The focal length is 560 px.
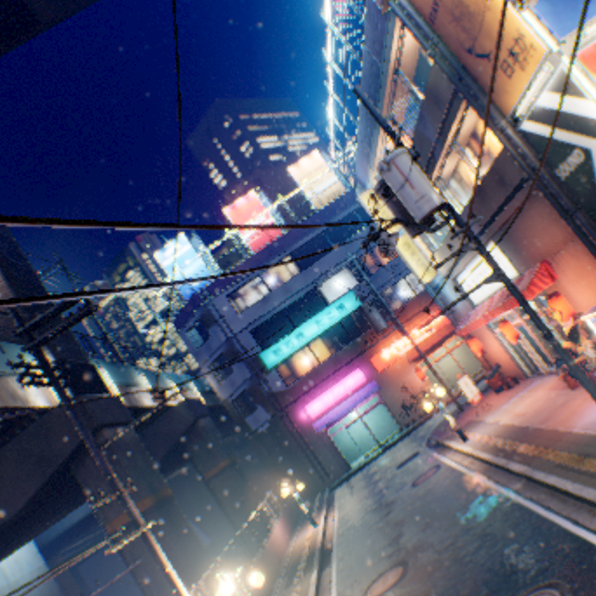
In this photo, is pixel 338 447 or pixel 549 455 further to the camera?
pixel 338 447

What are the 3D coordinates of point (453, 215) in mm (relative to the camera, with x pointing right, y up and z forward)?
(3796, 1987, 13035)

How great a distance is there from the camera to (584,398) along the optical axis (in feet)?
49.4

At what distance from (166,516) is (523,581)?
14287mm

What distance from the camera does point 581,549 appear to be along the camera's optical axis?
8535mm

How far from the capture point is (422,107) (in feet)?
54.8

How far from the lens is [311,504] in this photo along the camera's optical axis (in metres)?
33.7

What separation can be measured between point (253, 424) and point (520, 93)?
31353 mm

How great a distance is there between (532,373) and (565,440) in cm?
1124

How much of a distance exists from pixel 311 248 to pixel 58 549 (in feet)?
78.9

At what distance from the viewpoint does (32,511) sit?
66.6 ft

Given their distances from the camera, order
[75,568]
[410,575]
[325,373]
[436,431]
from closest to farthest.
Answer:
[410,575], [436,431], [325,373], [75,568]

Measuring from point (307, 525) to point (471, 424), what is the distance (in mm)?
10042

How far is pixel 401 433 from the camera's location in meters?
35.8

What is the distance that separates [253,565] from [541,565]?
41.7 ft

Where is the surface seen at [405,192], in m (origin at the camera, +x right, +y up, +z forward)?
(2.49, 2.39, 12.41)

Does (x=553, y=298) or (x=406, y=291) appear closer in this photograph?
(x=553, y=298)

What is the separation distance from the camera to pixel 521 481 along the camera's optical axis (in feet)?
42.9

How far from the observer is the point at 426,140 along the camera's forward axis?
1793cm

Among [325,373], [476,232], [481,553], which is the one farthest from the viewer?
[325,373]

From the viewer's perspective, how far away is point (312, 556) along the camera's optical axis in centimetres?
2022

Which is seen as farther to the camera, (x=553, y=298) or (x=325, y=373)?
(x=325, y=373)

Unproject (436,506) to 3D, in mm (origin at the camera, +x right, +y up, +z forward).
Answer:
(4155, -6113, 16204)
